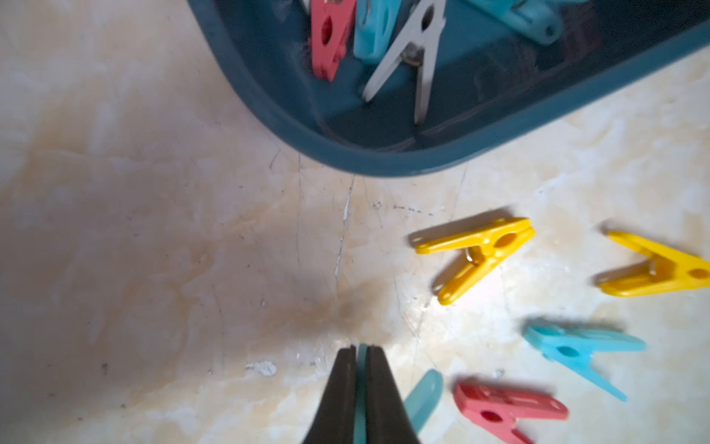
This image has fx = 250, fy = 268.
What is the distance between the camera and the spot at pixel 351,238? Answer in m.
About 0.131 meters.
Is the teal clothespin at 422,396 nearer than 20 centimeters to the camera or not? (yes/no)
Yes.
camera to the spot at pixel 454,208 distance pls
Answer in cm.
About 13.0 centimeters.
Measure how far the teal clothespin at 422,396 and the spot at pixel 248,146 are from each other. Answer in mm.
About 152 millimeters.
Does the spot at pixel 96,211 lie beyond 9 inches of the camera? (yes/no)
No.
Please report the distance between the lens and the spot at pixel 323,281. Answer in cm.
About 13.3 centimeters.
